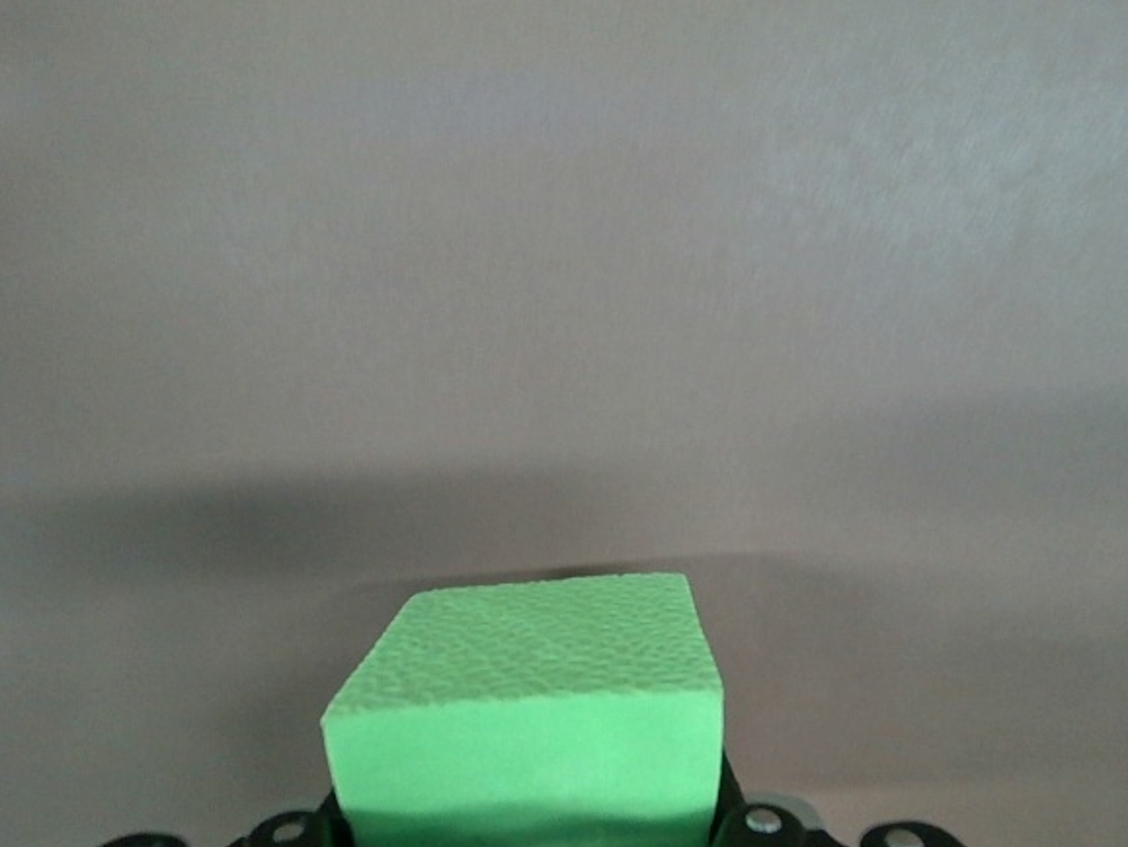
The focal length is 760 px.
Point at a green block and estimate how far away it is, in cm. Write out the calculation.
Position in the image: (525, 736)
Opposite edges: (328, 755), (721, 755)
Span in the image = 721 - 328 = 393 px
Real span ≈ 5.8 cm
Distance from the camera = focal length · real span / span in the image = 760 · 5.8 / 393 = 11.2 cm
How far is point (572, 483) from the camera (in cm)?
20.6
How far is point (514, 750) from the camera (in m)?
0.109
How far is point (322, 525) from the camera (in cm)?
21.3
